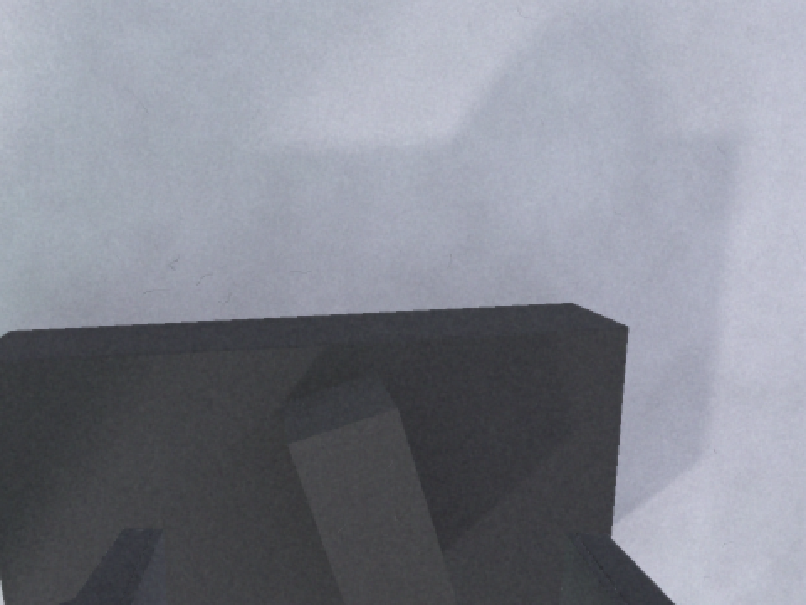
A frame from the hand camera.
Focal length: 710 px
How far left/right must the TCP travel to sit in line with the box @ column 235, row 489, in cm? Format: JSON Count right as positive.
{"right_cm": -3.6}
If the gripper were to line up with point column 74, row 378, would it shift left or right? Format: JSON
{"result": "left"}
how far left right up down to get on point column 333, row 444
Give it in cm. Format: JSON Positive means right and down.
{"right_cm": -0.5, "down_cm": -1.1}
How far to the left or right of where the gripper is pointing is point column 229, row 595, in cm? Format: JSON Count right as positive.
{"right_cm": -3.9}
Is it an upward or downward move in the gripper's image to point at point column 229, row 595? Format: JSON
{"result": "down"}
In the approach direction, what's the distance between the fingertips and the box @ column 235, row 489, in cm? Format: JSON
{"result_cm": 8.0}
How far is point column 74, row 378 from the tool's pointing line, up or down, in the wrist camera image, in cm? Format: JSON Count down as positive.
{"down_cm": -2.1}
